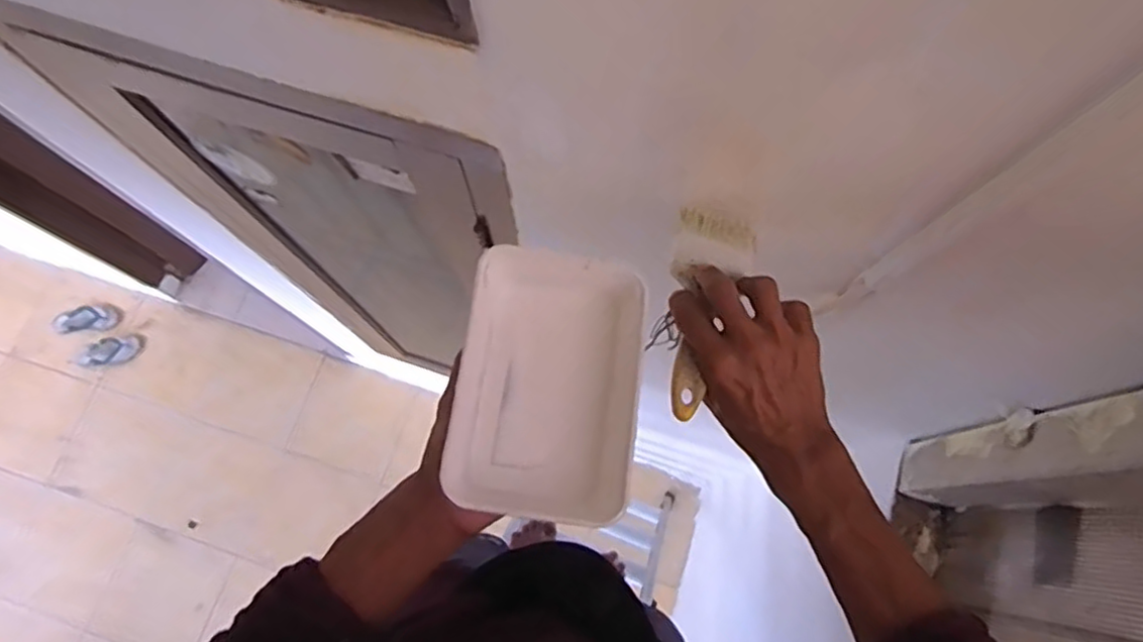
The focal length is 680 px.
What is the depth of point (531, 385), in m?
0.420
